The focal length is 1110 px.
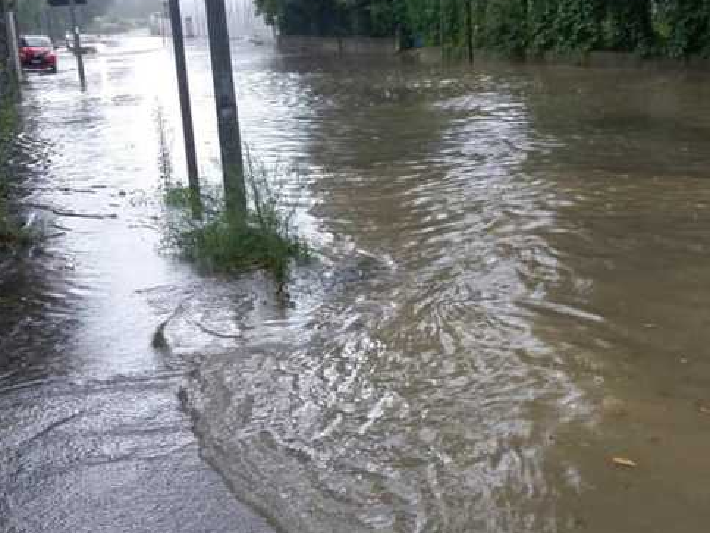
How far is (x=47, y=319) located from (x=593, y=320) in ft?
10.5

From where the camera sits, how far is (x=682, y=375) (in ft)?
17.3

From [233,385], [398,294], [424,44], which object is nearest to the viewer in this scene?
[233,385]

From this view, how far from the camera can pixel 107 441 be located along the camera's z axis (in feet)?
15.6

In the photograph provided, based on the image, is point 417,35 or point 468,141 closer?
point 468,141

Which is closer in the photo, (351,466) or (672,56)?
(351,466)

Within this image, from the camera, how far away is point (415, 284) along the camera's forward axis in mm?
7232

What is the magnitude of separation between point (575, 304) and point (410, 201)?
12.6ft

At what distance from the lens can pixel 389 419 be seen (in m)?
4.94

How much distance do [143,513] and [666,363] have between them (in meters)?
2.72

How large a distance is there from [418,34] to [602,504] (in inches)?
1434

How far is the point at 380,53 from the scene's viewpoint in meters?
41.9

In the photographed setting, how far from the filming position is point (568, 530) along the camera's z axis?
3848 mm

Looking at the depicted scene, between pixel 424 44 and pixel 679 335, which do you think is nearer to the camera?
pixel 679 335

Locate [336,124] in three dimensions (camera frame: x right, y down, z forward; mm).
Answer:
(-285, -2230, 17391)

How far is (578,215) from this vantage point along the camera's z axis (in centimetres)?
906

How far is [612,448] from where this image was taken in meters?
4.49

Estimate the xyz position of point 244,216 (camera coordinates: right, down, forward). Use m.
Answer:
(-0.78, -0.35, 7.88)

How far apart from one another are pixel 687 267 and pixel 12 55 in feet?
91.6

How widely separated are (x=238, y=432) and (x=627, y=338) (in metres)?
2.22

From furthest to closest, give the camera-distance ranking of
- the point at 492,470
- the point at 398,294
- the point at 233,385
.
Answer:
the point at 398,294, the point at 233,385, the point at 492,470

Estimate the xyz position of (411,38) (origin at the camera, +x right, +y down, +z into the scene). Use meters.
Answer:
(2.08, -8.36, 40.68)

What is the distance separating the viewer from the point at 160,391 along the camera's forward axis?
5.39 m
